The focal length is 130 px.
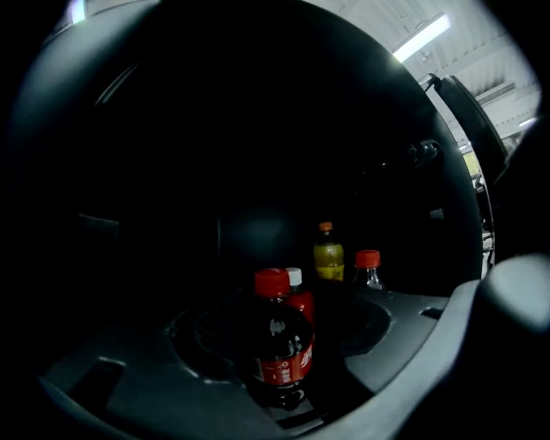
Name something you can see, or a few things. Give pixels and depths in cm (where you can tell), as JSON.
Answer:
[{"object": "yellow soda", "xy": [328, 258], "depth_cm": 22.4}, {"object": "clear red-capped bottle", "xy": [368, 270]}, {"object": "red cap", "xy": [272, 283], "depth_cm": 9.7}]

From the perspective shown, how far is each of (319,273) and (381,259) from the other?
0.376 ft

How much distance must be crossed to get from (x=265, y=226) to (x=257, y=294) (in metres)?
0.19

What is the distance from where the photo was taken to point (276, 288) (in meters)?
0.10

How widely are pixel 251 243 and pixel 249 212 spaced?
6.7 cm

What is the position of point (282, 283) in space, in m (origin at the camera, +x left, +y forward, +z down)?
(-0.005, 0.098, 0.052)

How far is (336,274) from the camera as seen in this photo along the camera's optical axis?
0.702 feet

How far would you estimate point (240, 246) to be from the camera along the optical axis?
0.27 metres

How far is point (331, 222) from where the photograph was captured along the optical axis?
10.63 inches

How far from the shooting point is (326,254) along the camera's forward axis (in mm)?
227

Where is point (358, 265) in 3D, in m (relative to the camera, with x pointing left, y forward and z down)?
(-0.093, 0.127, 0.052)

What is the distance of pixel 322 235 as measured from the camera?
244 mm

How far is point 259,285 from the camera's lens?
9.8cm

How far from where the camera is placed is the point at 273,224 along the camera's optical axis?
0.938 ft
